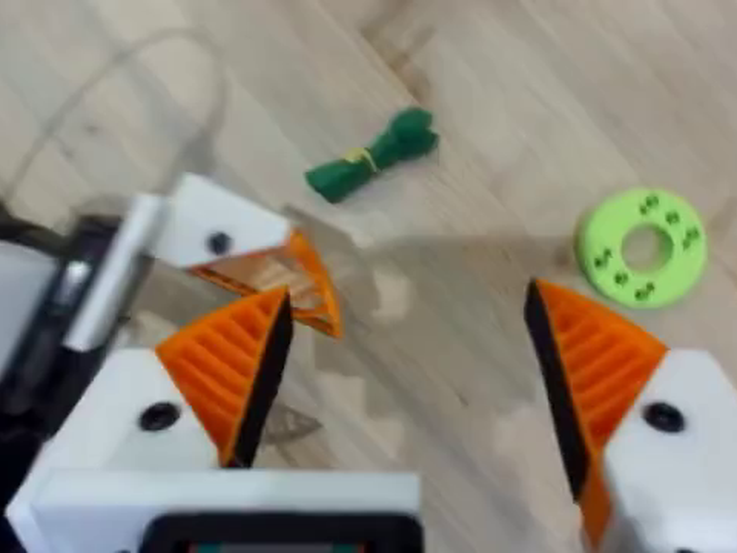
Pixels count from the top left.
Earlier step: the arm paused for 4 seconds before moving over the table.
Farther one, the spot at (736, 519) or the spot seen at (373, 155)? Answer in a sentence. Looking at the spot at (736, 519) and the spot seen at (373, 155), the one further back is the spot seen at (373, 155).
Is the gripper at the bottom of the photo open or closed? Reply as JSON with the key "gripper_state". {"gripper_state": "open"}
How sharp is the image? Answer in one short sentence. The image is somewhat soft and blurry overall.
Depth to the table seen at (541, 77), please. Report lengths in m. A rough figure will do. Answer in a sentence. In camera coordinates, the table seen at (541, 77) has a depth of 0.42m.
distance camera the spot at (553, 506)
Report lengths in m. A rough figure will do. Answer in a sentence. In this image, the depth of the spot at (553, 506) is roughly 0.43m.
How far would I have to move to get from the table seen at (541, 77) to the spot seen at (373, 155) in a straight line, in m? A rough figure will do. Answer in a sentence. The distance from the table seen at (541, 77) to the spot seen at (373, 155) is 0.14m.
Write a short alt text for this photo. Robot grippers above a green bundle and a green ring on a wooden surface
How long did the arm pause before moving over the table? 4 seconds
